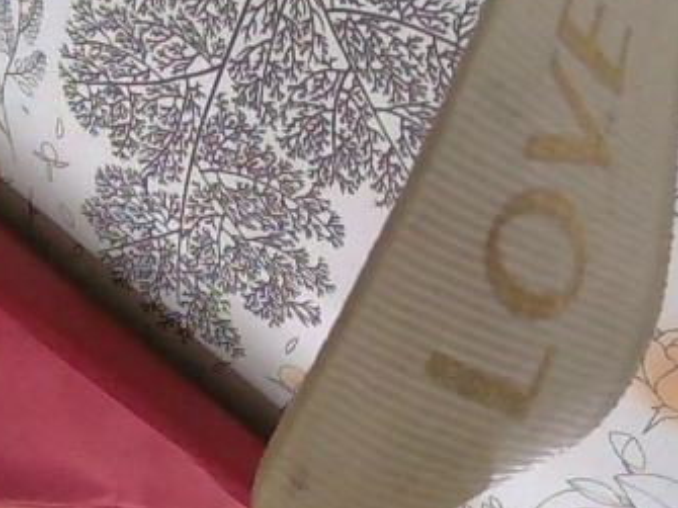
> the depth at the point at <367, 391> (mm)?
61 mm.
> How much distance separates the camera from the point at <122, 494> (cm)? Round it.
20 cm.
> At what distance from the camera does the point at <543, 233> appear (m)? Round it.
0.06 m.
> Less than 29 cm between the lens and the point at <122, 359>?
Yes.
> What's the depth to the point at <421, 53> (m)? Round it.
0.14 m.
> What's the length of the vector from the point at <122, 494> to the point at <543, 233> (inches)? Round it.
7 in.
